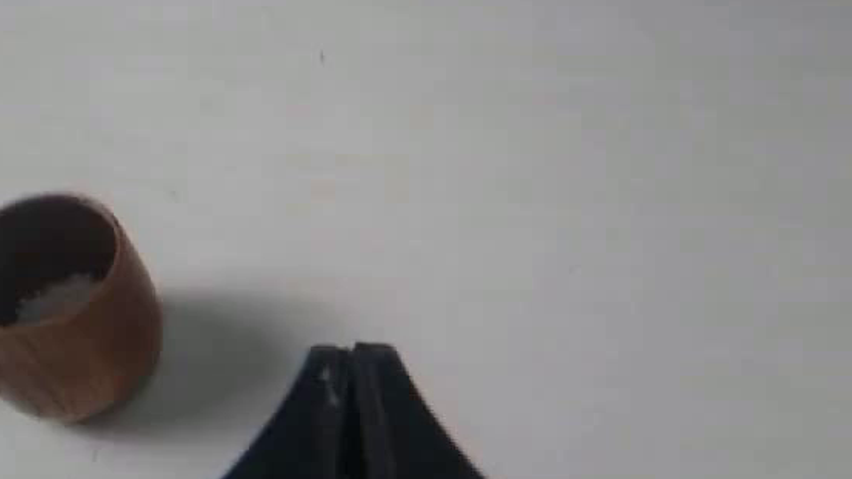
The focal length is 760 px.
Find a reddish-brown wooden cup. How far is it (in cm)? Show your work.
Position in the image: (74, 362)
Endpoints: (2, 208), (107, 405)
Apparent size = √((107 − 2)² + (405 − 208)²) = 223 px
Physical size ≈ 9.2 cm
Distance = focal length × physical size / apparent size = 760 × 9.2 / 223 = 31.4 cm
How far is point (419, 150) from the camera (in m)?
0.45
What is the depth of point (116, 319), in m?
0.30
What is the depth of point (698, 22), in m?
0.53
